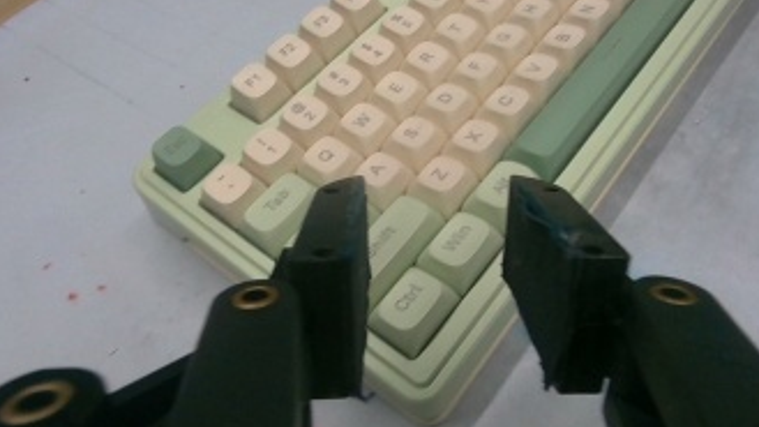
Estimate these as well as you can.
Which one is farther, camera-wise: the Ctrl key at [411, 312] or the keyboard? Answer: the keyboard
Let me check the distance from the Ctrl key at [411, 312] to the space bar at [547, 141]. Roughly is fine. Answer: ~0.07 meters
